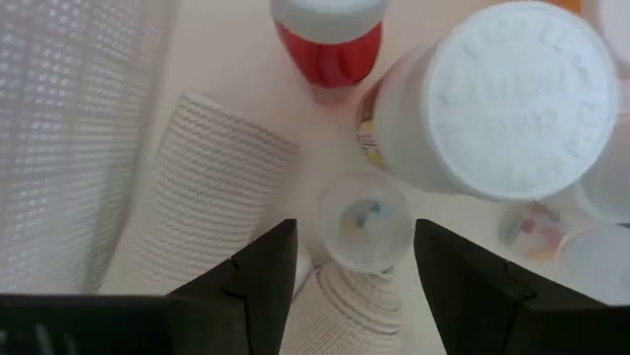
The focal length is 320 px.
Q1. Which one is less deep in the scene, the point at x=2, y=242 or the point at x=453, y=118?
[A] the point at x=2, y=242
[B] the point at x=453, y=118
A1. B

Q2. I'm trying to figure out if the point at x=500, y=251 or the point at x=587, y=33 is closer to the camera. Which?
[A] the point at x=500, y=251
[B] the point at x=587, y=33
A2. B

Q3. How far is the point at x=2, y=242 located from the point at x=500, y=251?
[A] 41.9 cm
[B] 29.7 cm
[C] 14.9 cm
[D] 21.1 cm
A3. D

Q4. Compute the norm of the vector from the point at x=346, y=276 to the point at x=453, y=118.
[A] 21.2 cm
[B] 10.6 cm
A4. B

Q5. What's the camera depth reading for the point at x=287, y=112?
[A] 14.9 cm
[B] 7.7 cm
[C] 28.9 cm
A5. A

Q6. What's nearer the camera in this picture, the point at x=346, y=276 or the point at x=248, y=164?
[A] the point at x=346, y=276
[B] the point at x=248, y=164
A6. B

